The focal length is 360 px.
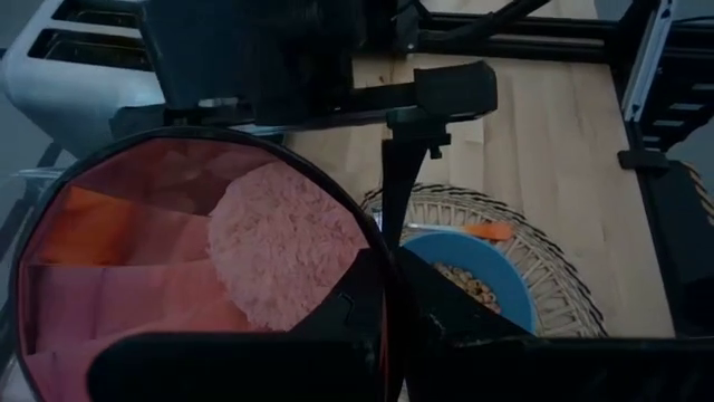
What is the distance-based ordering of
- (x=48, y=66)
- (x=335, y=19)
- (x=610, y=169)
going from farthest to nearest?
1. (x=610, y=169)
2. (x=48, y=66)
3. (x=335, y=19)

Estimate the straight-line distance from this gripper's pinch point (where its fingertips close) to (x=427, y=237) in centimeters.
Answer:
26.8

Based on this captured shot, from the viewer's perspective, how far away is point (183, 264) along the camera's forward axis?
0.14m

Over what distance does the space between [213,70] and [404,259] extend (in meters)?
0.09

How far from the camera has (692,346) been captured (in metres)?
0.04

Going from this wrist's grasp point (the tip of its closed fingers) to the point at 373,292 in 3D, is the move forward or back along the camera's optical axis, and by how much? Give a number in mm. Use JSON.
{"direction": "back", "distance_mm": 34}

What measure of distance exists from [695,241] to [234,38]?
21.67 inches

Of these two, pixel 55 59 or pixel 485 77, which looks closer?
pixel 485 77

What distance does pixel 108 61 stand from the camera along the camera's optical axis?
13.39 inches

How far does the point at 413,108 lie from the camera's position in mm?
165

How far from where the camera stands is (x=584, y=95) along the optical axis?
53.6 cm

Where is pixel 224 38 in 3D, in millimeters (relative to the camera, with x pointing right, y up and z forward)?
(-42, 52, 112)

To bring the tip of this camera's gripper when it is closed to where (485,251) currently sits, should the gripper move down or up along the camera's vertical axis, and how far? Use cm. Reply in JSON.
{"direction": "down", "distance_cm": 2.8}

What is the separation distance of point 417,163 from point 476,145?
1.205 feet

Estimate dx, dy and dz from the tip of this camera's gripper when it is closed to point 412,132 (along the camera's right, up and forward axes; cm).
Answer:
(1.3, 5.1, 5.0)

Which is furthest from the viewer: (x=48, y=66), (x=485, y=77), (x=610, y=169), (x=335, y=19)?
(x=610, y=169)

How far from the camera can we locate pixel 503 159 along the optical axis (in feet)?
1.61

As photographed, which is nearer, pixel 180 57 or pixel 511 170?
pixel 180 57

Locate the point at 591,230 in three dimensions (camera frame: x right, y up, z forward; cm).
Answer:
(28.7, -3.2, 44.1)

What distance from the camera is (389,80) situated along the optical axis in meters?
0.56

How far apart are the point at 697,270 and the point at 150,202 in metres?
0.55

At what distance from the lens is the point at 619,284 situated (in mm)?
412

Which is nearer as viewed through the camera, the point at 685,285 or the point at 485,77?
the point at 485,77

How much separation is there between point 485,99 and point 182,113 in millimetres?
136

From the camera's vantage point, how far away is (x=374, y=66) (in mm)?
573

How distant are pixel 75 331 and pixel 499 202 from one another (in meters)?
0.44

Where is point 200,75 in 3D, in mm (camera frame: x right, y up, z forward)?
(-53, 43, 120)
